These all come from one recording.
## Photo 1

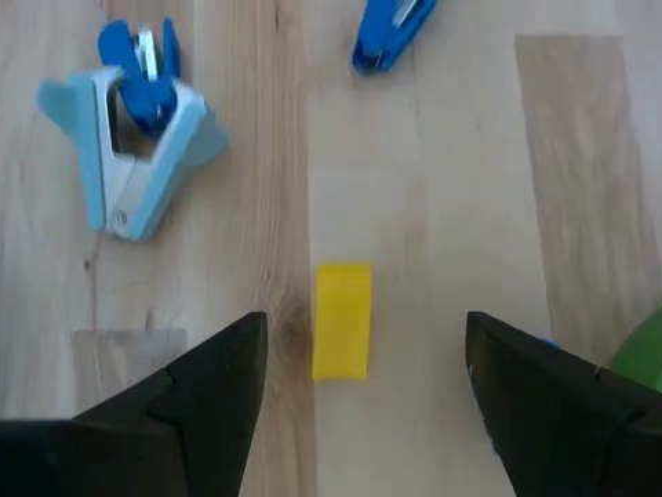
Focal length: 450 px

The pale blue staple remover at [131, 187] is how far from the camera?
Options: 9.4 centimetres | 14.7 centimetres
14.7 centimetres
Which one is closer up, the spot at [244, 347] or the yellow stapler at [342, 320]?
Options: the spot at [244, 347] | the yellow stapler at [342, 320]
the spot at [244, 347]
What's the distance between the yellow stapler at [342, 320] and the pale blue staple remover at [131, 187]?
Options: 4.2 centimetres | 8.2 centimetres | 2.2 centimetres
8.2 centimetres
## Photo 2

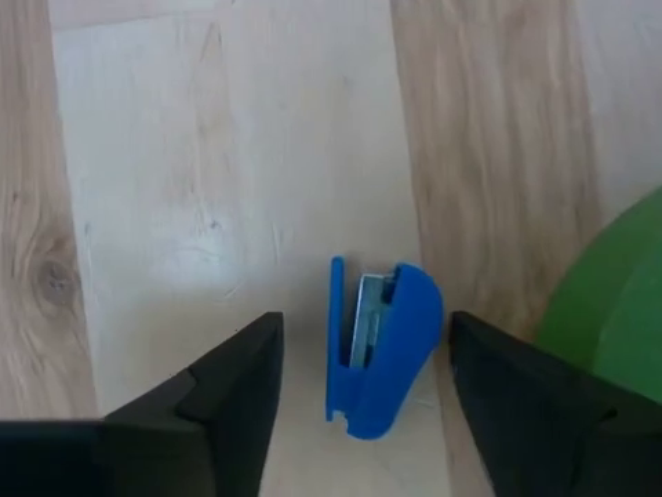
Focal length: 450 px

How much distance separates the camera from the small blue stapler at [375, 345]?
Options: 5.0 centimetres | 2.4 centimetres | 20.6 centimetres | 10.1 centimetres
10.1 centimetres
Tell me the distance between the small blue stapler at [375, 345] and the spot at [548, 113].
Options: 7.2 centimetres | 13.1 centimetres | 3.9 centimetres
7.2 centimetres
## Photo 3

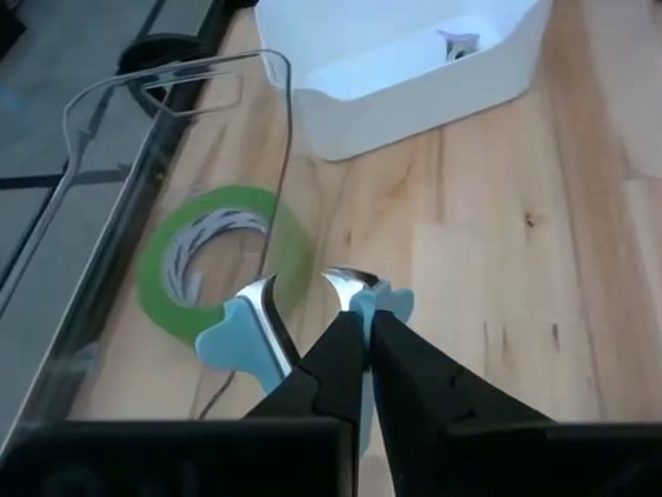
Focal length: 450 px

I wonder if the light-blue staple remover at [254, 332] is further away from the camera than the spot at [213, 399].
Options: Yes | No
No
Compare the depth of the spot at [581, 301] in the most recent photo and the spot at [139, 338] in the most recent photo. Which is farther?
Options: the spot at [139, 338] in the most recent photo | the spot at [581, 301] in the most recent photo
the spot at [139, 338] in the most recent photo
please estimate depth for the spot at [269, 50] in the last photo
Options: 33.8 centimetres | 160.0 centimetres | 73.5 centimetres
33.8 centimetres
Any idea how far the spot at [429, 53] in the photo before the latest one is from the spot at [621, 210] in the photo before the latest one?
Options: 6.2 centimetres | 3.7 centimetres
6.2 centimetres
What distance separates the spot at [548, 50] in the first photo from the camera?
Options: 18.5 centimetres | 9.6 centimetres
18.5 centimetres
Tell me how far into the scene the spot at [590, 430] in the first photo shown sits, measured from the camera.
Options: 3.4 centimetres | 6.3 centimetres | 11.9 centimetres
6.3 centimetres
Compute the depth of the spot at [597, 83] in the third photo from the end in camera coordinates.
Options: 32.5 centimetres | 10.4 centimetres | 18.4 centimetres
18.4 centimetres
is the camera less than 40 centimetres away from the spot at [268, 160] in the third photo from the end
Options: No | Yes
Yes
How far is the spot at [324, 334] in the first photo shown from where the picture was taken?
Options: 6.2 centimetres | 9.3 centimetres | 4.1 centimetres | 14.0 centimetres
14.0 centimetres
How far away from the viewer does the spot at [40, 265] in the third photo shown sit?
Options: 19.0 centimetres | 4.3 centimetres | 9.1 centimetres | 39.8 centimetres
39.8 centimetres
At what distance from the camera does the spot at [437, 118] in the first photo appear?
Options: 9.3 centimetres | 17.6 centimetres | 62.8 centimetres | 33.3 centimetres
17.6 centimetres
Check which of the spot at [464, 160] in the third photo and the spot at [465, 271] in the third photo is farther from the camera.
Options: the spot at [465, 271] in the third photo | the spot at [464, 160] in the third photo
the spot at [464, 160] in the third photo
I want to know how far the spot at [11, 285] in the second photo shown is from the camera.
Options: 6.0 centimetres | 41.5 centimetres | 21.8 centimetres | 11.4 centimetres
11.4 centimetres
